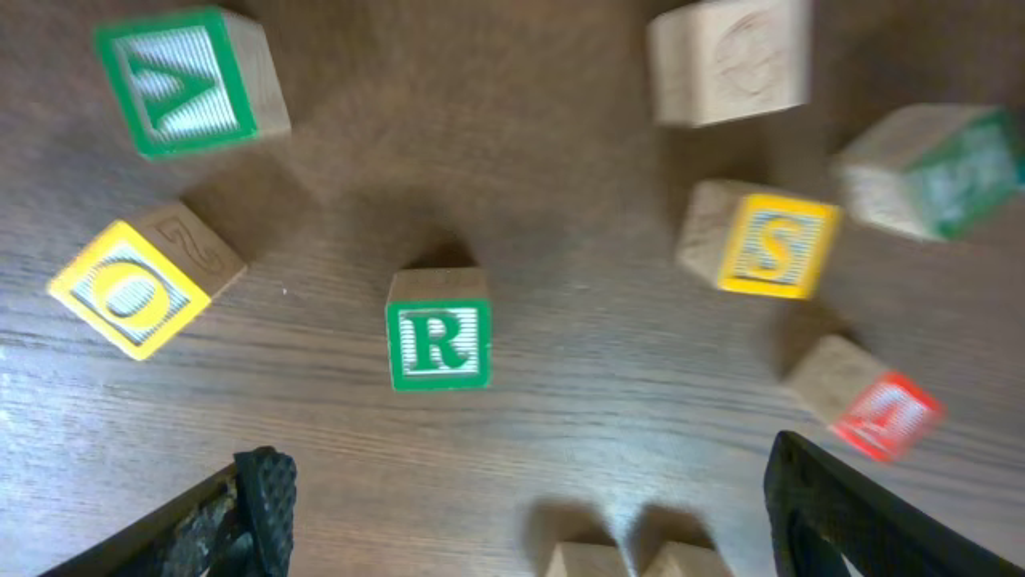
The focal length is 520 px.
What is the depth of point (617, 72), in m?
0.165
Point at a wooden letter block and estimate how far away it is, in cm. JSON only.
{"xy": [439, 305], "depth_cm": 15.3}
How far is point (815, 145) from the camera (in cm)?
18.0
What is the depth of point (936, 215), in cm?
16.0
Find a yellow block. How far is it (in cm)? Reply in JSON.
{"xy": [122, 287], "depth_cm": 14.0}
